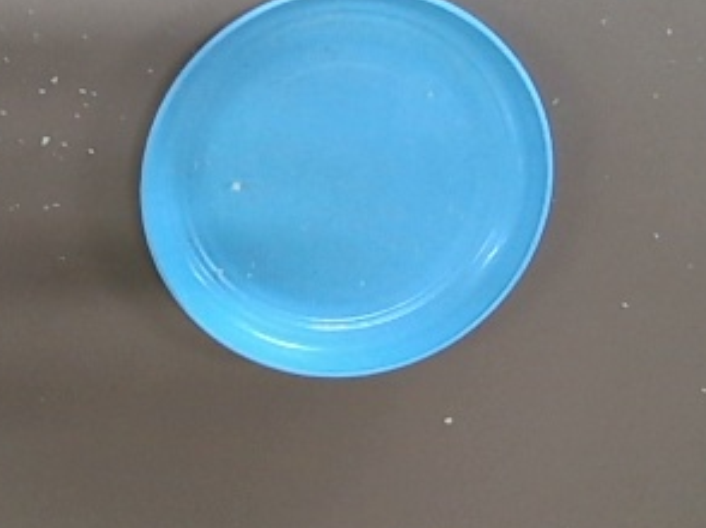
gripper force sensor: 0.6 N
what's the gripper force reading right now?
The gripper force sensor reads 0.6 N.
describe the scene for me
A shallow, round blue plate sits on a plain grey-brown surface, with its top edge cut off by the frame. There are small white specks scattered over the surface and a few on the plate. Nothing else is in view.
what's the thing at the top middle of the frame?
a round blue plate
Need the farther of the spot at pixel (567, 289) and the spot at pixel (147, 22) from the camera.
the spot at pixel (567, 289)
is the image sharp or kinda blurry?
a bit soft and grainy
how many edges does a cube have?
12 edges
